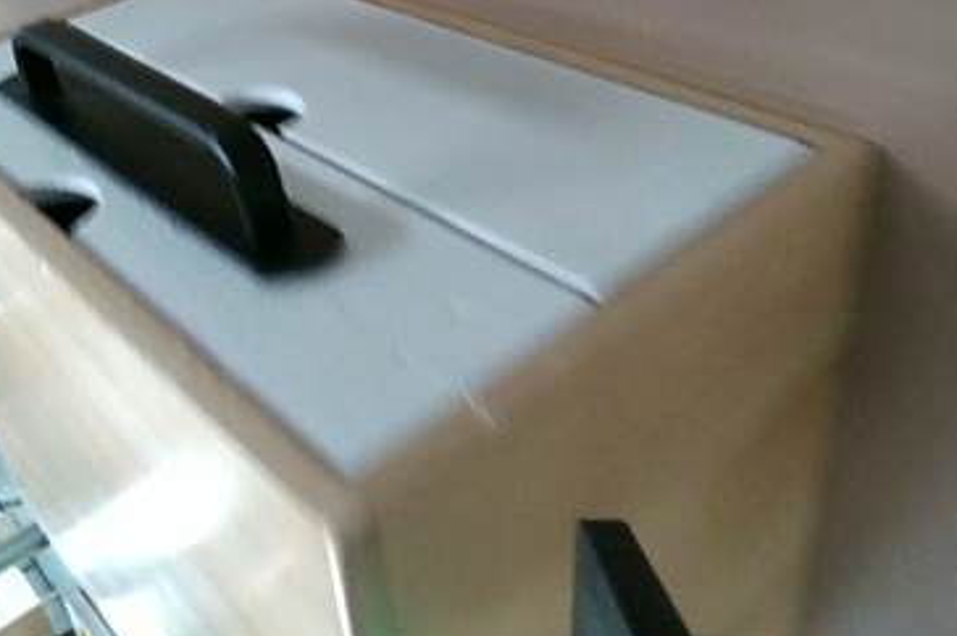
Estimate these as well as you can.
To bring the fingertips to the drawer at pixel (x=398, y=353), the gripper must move 1 inch right, 0 inches up and 3 inches forward.
